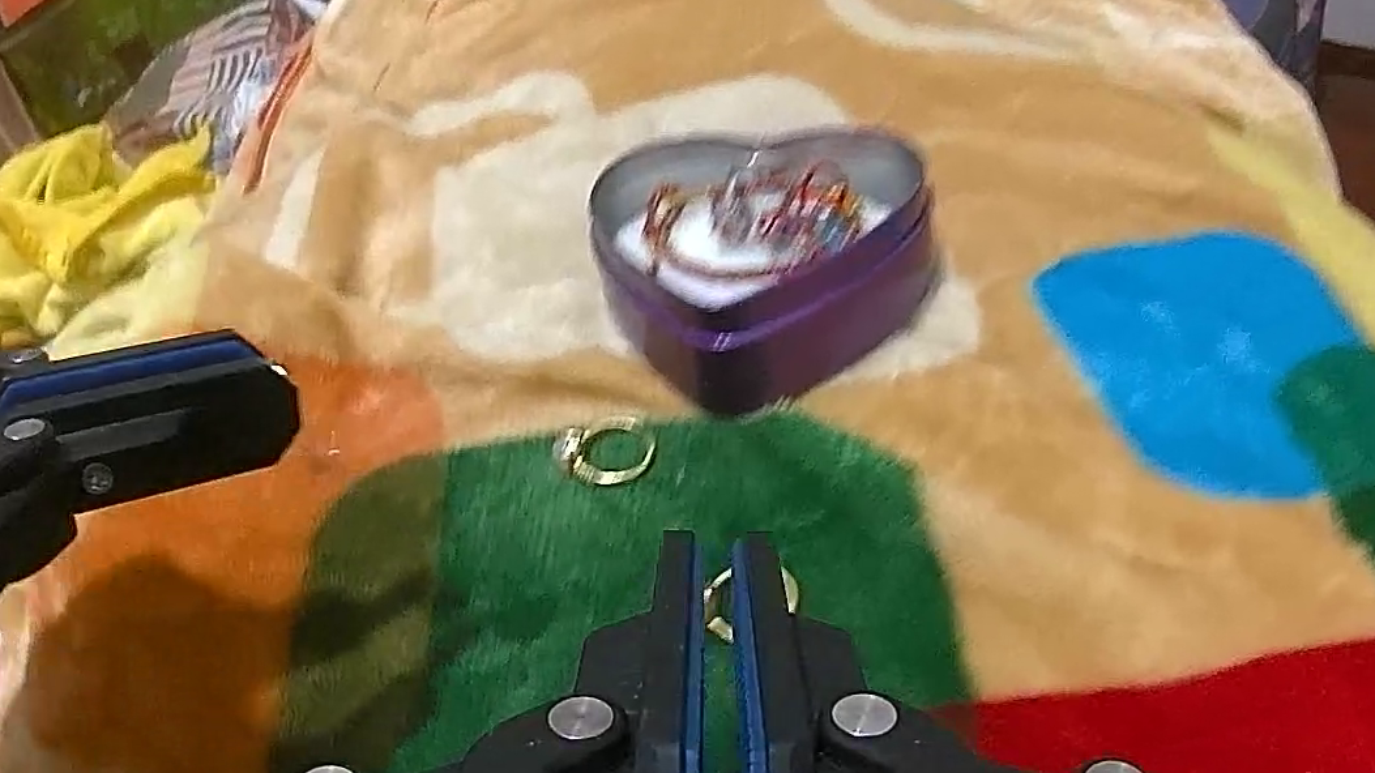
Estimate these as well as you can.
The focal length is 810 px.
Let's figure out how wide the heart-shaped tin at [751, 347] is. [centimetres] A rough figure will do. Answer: 9
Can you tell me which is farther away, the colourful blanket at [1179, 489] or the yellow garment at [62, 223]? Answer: yellow garment
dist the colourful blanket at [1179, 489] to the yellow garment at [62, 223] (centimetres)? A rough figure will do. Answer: 74
